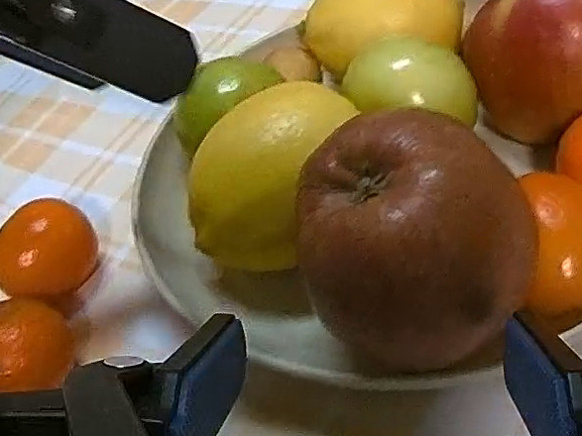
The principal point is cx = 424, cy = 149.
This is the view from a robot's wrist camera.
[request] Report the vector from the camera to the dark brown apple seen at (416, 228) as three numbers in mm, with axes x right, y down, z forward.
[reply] (9, 16, 158)
